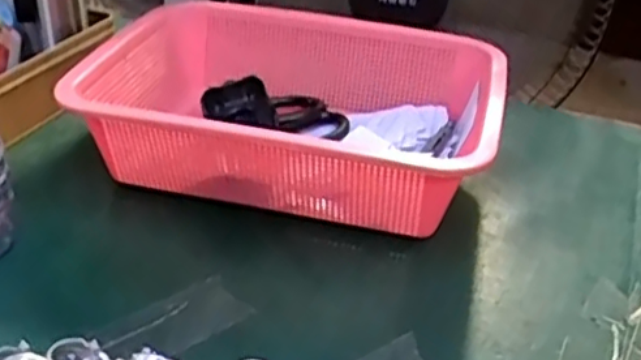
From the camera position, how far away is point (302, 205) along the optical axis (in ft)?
1.70

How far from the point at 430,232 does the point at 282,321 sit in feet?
0.40

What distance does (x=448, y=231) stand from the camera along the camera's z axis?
1.708 ft

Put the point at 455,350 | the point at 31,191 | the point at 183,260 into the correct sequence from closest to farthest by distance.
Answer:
the point at 455,350, the point at 183,260, the point at 31,191

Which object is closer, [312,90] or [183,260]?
[183,260]

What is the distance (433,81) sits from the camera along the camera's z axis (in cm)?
60.9

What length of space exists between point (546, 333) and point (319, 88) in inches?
12.20

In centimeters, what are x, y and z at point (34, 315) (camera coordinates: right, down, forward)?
(-17.0, 8.0, 44.7)

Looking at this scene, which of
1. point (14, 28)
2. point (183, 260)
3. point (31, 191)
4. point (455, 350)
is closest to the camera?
point (455, 350)

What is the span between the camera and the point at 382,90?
643 millimetres

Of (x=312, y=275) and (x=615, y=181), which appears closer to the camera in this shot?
(x=312, y=275)

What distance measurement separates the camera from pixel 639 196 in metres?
0.58

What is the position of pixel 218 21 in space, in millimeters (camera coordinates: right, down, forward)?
(-88, -135, 645)

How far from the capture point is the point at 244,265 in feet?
1.59

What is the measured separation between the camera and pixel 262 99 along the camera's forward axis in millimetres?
579

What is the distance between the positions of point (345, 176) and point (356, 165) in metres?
0.02

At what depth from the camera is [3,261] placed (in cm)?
48.2

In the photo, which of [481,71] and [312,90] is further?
[312,90]

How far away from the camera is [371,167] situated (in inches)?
18.36

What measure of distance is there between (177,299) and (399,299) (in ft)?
0.45

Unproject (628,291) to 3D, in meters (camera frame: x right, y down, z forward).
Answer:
(0.200, 0.072, 0.485)

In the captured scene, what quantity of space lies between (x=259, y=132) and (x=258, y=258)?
8.2 cm

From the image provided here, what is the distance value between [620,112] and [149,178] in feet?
6.12
